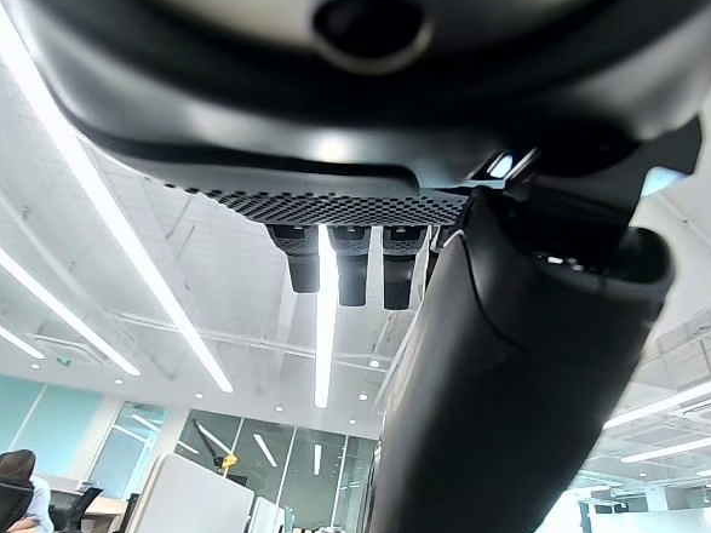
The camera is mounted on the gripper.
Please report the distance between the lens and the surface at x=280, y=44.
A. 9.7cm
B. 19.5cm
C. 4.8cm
C

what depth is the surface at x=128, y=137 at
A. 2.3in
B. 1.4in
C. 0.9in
A

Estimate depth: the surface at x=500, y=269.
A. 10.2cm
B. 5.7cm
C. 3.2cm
B

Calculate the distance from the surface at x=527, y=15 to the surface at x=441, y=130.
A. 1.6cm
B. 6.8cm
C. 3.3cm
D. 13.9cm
A

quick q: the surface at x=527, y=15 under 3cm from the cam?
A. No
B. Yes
A

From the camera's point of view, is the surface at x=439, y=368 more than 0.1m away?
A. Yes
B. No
B

